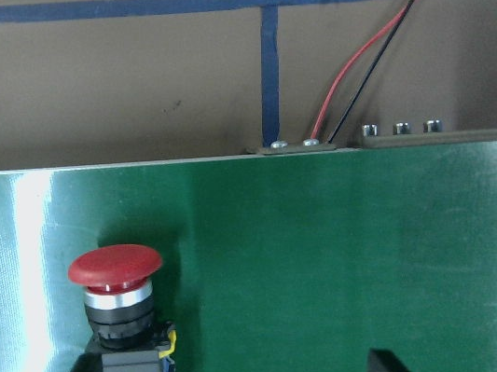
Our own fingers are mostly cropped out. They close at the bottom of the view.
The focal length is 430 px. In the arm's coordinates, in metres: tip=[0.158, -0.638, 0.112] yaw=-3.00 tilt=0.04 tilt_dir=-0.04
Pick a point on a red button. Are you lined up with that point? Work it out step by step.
Red button: pixel (112, 269)
Where the gripper would land: (230, 321)
Offset right in the picture ≈ -0.049 m
Offset up in the picture ≈ 0.031 m
Picture right, in the arm's axes = (cos(yaw), sin(yaw)) = (cos(-3.00), sin(-3.00)) = (-0.990, -0.141)
Picture up, in the arm's axes = (-sin(yaw), cos(yaw)) = (0.141, -0.990)
Move = offset right × picture right + offset up × picture up = -0.049 × (-0.990, -0.141) + 0.031 × (0.141, -0.990) = (0.053, -0.024) m
Target = tip + move = (0.158, -0.638) + (0.053, -0.024) = (0.211, -0.662) m
Length of the move = √(0.053² + (-0.024)²) = 0.058 m
Lined up (within 0.02 m)? 0.058 ≥ 0.02, so no
